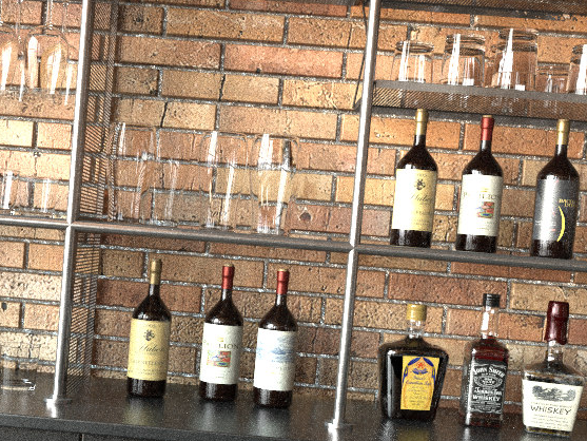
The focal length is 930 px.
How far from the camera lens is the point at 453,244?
7.41 feet

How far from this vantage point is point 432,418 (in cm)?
201

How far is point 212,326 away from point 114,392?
0.26 meters

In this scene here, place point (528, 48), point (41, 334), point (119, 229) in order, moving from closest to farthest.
point (119, 229) → point (528, 48) → point (41, 334)

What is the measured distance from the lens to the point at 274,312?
2.00 metres

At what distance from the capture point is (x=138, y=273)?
2.19 m

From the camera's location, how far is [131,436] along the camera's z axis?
65.8 inches

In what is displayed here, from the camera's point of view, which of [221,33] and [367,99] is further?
[221,33]

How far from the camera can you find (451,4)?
7.34 feet

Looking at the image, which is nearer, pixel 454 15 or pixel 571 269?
pixel 571 269

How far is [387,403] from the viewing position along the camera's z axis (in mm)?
1988

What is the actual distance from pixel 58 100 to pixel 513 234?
3.61 ft

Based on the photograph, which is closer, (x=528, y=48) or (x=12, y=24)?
(x=528, y=48)

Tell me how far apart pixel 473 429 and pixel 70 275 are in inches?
35.0

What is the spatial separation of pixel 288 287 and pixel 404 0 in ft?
2.34

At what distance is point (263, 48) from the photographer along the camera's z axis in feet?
7.30

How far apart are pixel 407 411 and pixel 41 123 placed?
1.07 m

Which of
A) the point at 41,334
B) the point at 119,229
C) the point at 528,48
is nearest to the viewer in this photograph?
the point at 119,229

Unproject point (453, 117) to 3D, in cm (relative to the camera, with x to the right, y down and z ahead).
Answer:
(37, -24, 224)

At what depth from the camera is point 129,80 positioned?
2202mm

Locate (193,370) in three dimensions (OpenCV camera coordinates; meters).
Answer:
(-0.24, 0.36, 2.20)

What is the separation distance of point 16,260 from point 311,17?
905 mm

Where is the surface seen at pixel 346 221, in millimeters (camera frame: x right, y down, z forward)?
(122, 2, 2227)
